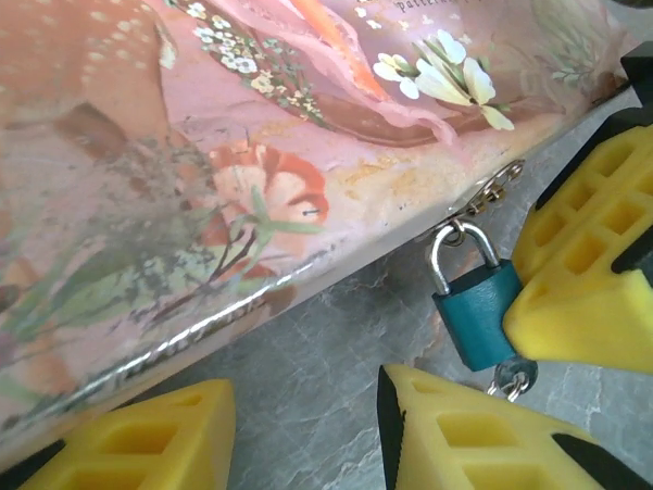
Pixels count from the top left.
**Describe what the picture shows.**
Yellow and black gripper fingers surround a pink floral-decorated case and a teal padlock on a grey marbled surface.

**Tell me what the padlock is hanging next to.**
The padlock is next to the edge of the pink floral-patterned object, by its metal clasp.

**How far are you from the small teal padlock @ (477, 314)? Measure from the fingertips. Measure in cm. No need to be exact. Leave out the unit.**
6

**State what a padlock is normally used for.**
A padlock is normally used to keep something locked so that others can't open it.

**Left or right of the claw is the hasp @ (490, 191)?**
right

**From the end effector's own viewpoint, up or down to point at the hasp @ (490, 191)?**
up

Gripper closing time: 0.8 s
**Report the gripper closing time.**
The gripper closing time is 0.8 s.

